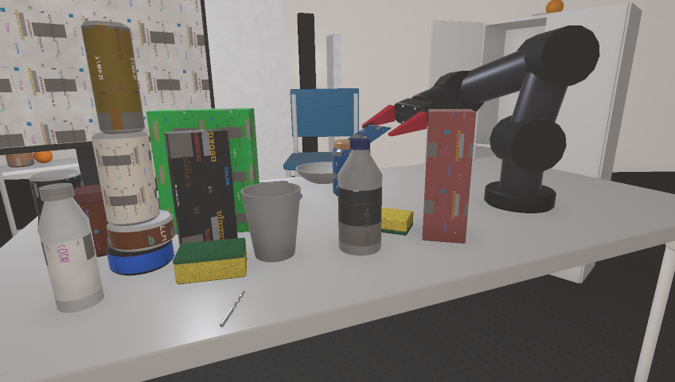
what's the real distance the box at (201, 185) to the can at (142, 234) 11.3 cm.
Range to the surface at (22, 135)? 66.4 cm.
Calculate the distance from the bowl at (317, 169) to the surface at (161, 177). 50.8 cm.
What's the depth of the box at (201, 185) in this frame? 57.0 cm.
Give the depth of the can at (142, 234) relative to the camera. 49.6 cm.
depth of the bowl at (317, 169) 107.4 cm.
